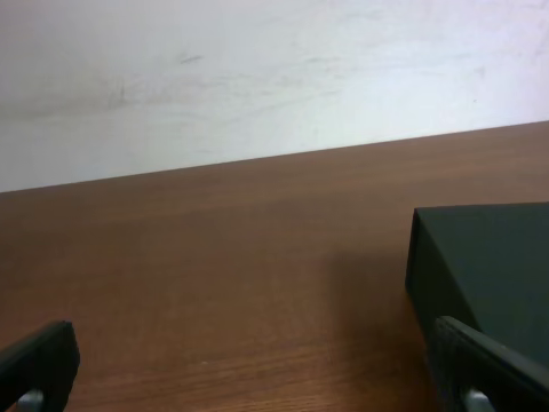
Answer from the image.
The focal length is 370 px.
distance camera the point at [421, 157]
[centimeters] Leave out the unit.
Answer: 58.2
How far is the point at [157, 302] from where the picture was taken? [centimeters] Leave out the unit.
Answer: 35.2
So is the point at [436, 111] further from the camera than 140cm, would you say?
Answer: Nope.
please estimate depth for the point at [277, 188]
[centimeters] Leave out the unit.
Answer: 53.3
